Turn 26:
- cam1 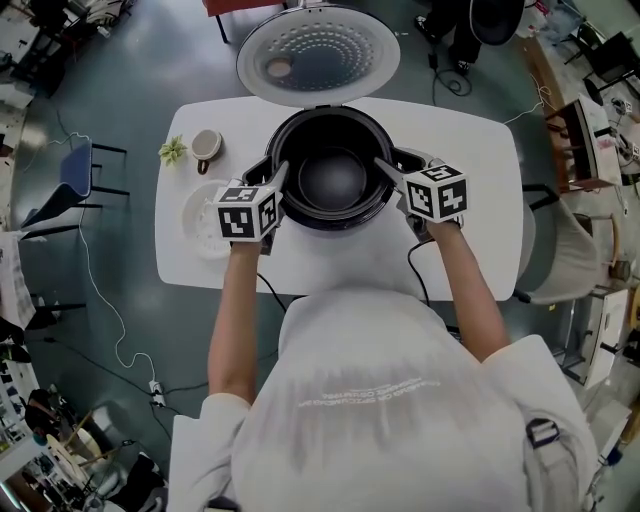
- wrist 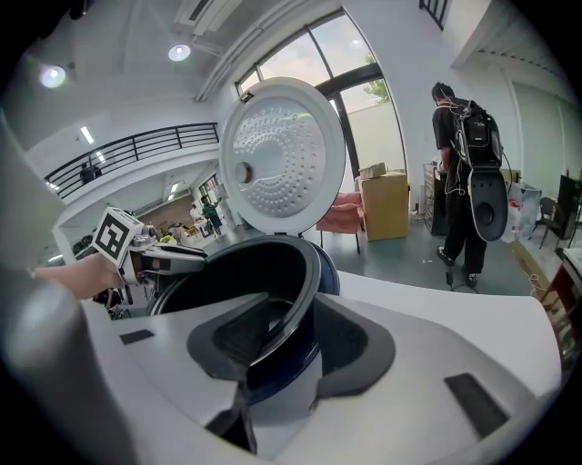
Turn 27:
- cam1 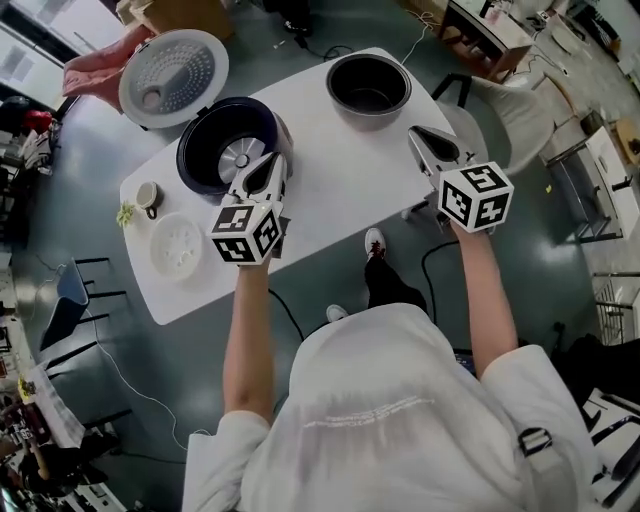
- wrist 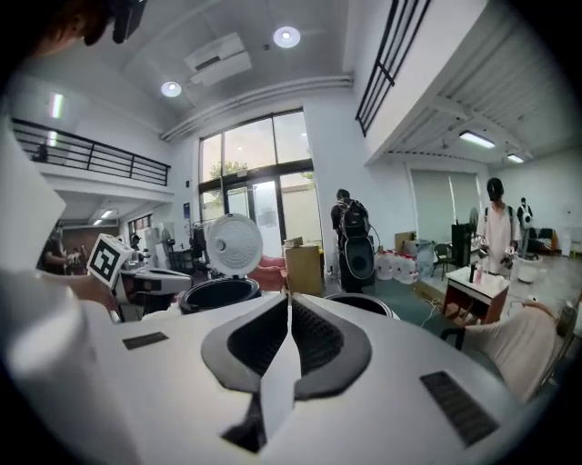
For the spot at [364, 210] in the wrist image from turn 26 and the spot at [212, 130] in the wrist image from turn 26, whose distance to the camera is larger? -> spot at [212, 130] in the wrist image from turn 26
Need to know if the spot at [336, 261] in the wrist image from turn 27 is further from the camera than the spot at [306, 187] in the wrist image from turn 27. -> No
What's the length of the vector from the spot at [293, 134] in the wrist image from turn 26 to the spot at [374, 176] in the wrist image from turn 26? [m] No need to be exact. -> 1.5
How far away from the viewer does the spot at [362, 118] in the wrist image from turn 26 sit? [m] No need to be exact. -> 2.0
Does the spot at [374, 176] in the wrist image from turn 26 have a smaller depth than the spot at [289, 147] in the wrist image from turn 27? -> Yes
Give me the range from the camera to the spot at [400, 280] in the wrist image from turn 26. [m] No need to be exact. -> 1.0
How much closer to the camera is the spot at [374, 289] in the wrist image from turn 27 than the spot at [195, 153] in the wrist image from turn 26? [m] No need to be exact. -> 1.2
